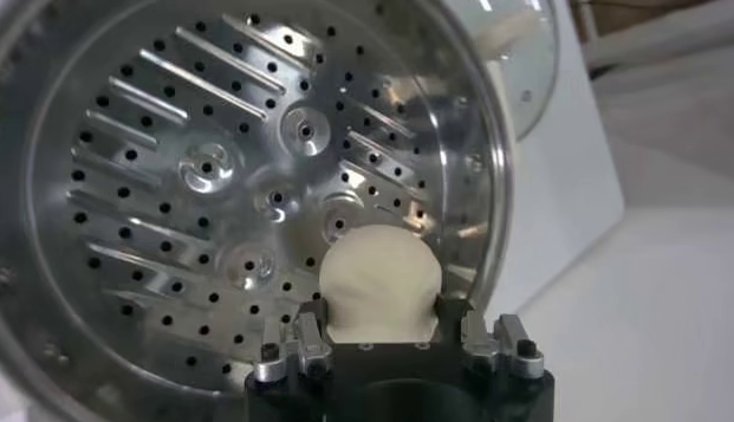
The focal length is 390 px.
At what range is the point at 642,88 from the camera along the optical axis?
3.882 ft

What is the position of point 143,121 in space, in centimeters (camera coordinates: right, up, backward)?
(-13.8, 5.5, -24.0)

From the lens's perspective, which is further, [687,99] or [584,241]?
[687,99]

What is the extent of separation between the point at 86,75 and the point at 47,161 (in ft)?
0.177

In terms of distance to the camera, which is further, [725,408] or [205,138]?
[725,408]

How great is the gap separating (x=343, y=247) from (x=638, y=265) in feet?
1.737

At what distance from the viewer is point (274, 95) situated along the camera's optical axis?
272 mm

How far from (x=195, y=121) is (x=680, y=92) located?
1266 millimetres

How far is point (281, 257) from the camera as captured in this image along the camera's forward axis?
28.4 centimetres

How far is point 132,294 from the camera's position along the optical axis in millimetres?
246

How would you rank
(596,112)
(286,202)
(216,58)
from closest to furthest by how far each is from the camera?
1. (216,58)
2. (286,202)
3. (596,112)

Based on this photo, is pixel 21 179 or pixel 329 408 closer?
pixel 329 408

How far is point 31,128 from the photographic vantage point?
21.1cm

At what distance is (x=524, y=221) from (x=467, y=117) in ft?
1.119

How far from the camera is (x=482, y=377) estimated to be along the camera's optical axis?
147mm

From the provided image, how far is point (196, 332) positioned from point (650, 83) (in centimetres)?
141.7

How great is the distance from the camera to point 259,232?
0.276 m

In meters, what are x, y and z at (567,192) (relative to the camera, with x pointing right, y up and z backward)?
(0.314, 0.029, -0.606)

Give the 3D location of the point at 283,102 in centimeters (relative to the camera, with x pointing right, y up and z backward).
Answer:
(-5.9, 7.6, -27.5)

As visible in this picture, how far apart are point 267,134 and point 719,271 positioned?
0.585 metres

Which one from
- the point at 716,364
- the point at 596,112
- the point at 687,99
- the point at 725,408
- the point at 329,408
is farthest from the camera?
the point at 687,99

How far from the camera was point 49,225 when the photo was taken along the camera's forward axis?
22.2 cm

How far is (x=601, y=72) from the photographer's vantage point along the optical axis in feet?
4.209
